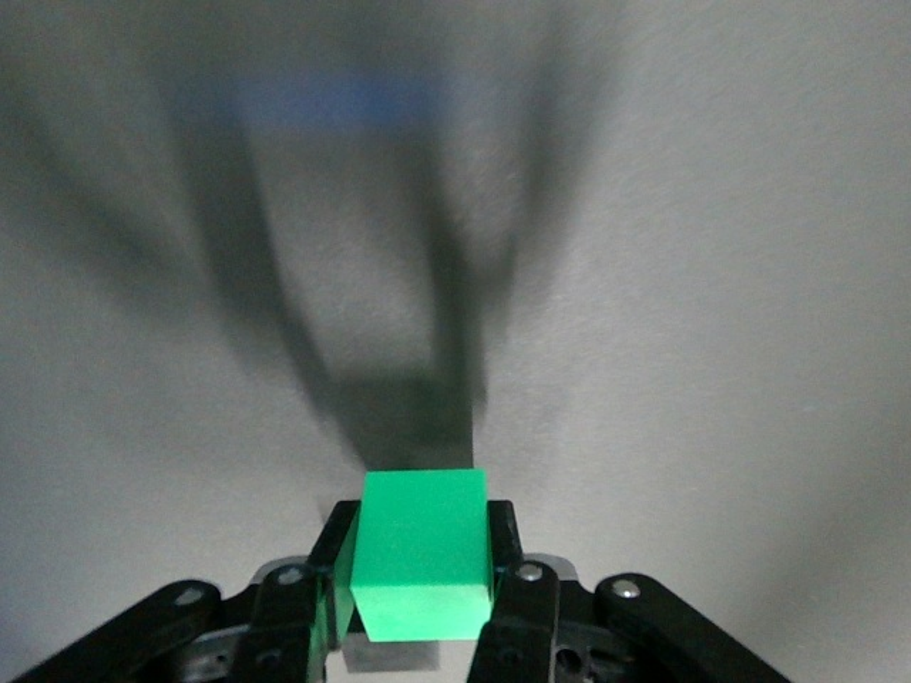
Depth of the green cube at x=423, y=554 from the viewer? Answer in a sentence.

The distance from the camera to the green cube at x=423, y=554 is 13.6 cm.

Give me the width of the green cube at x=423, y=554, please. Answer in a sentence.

The true width of the green cube at x=423, y=554 is 3.4 cm.

